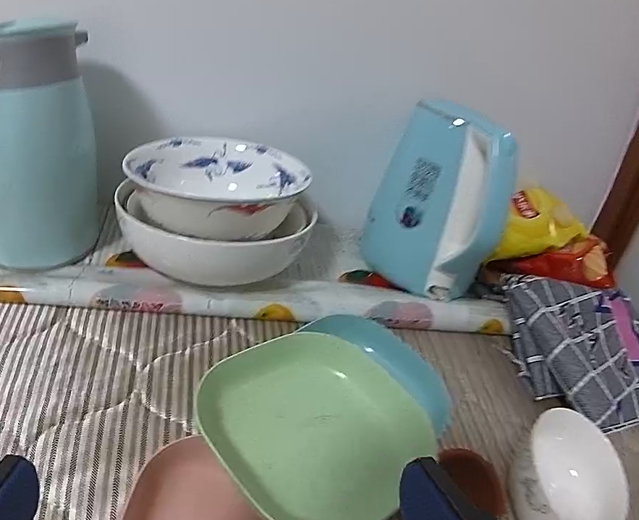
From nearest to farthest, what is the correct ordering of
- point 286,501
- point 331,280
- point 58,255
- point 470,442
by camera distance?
point 286,501 → point 470,442 → point 58,255 → point 331,280

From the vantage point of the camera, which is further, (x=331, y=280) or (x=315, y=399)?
(x=331, y=280)

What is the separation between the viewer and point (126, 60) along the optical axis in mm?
418

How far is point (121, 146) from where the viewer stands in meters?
0.467

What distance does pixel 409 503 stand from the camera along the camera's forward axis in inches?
4.05

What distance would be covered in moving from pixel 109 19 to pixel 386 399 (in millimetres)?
449

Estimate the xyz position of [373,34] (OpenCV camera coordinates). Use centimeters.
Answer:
(7.4, -26.1, 46.9)

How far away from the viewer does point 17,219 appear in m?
0.339

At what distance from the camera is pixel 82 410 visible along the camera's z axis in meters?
0.274

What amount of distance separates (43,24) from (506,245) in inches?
21.62

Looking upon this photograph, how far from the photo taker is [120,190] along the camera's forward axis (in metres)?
0.396

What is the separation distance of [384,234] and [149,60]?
0.315 meters

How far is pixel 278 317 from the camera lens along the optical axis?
0.395 meters

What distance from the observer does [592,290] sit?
1.600 feet

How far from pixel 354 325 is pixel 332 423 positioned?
11.6cm

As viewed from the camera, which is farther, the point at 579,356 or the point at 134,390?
the point at 579,356

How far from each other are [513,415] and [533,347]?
78mm

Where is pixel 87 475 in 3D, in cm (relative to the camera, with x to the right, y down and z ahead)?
(-14.8, 13.9, 23.5)

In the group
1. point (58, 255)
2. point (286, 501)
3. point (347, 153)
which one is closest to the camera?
point (286, 501)

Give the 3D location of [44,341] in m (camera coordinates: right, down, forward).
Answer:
(-0.225, 0.062, 0.312)

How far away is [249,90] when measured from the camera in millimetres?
474

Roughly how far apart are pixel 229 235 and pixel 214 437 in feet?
0.593

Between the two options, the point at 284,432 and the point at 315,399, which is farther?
the point at 315,399
